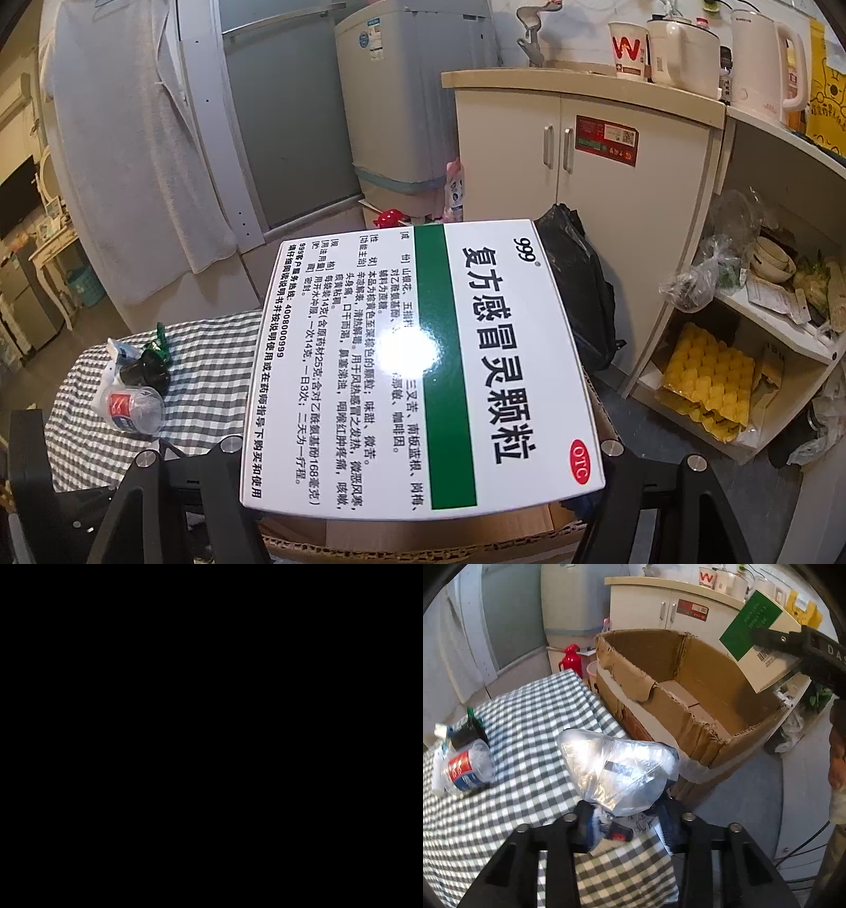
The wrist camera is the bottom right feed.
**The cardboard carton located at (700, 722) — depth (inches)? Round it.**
4 inches

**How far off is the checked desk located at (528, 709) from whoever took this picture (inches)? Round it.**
10 inches

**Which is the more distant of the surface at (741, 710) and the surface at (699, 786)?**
the surface at (741, 710)

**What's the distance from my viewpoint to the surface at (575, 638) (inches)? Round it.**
33 inches

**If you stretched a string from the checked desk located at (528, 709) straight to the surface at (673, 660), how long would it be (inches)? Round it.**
13 inches

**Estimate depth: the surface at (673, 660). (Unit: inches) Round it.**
14 inches

